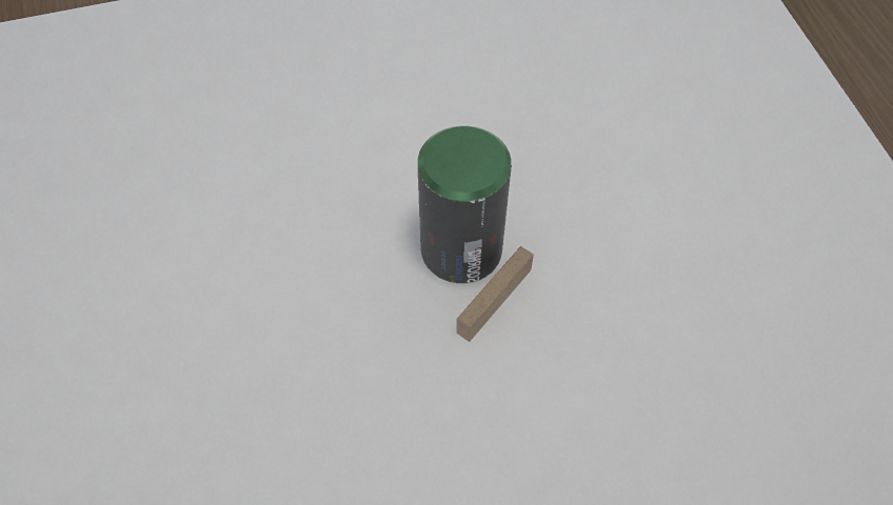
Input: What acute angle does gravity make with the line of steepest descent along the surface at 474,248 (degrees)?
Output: 0
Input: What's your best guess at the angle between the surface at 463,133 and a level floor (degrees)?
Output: 0
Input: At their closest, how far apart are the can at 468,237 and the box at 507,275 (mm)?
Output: 10
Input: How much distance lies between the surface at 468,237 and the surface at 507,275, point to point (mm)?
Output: 55
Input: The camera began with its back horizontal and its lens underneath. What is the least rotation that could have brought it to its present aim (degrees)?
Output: 32
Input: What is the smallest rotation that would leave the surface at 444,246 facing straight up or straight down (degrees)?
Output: 90
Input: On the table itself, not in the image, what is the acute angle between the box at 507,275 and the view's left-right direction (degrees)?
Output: 52
